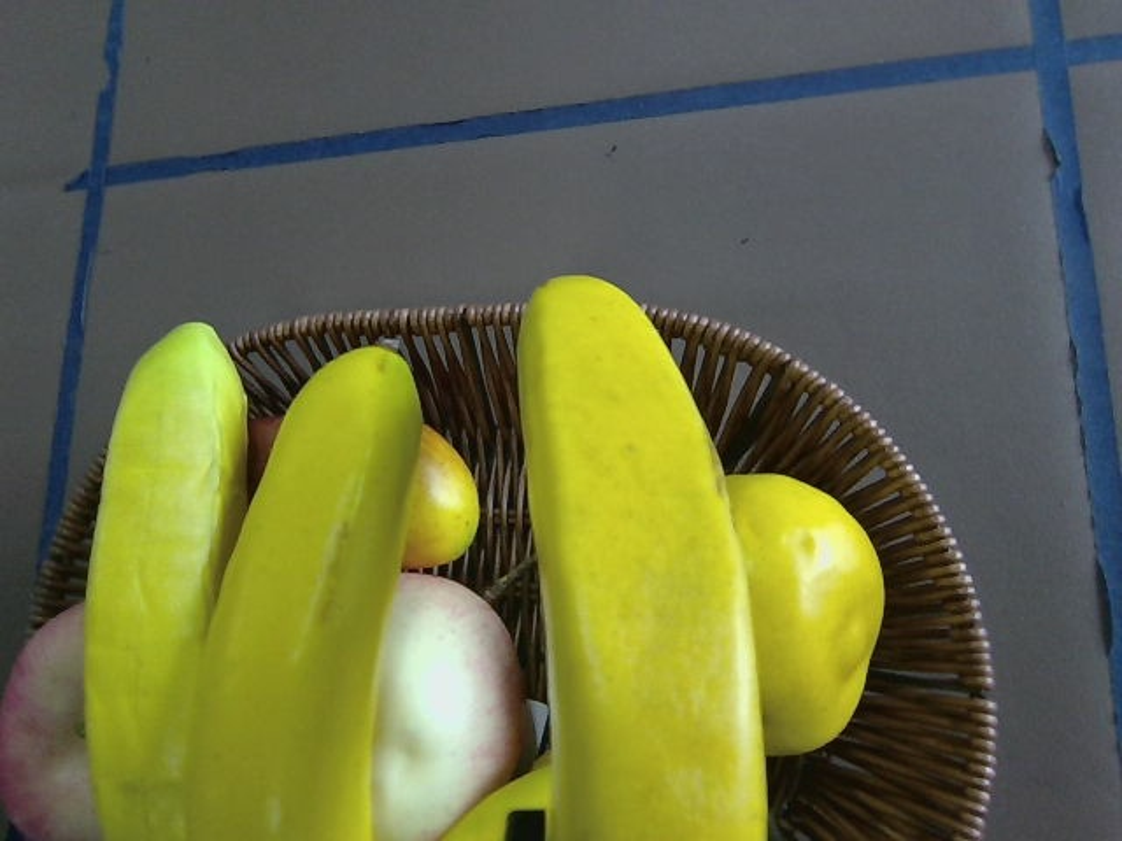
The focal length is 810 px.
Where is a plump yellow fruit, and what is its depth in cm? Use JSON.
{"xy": [656, 736], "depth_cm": 11.1}
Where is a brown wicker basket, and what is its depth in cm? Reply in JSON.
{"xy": [905, 771], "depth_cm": 23.1}
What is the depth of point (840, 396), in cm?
24.0
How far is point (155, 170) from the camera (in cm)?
37.1
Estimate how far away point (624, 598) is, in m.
0.12
